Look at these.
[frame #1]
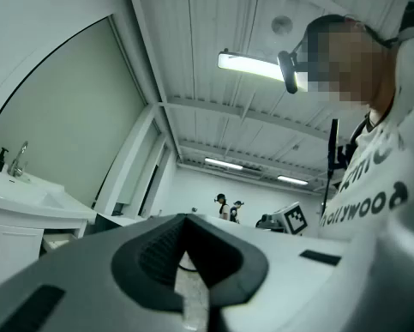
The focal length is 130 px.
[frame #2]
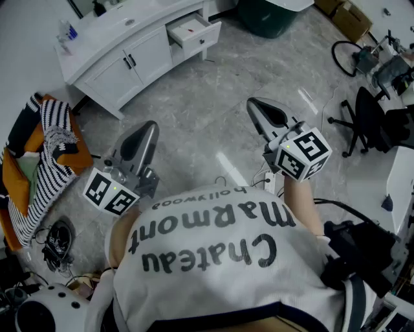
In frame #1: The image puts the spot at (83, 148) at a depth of 1.06 m.
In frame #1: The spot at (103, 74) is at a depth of 0.96 m.
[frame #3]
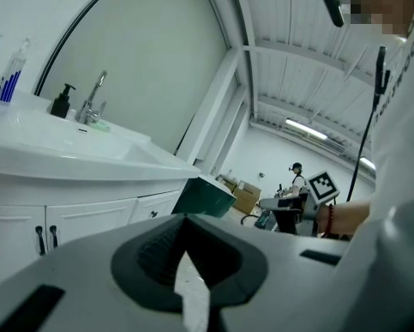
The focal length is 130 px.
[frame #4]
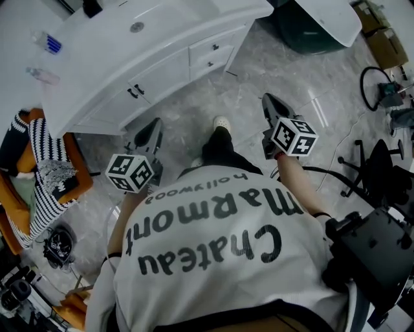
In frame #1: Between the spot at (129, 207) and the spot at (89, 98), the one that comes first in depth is the spot at (89, 98).
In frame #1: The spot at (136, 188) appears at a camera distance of 2.50 m.
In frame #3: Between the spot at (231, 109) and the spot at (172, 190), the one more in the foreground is the spot at (172, 190).
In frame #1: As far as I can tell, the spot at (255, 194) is 4.33 m from the camera.
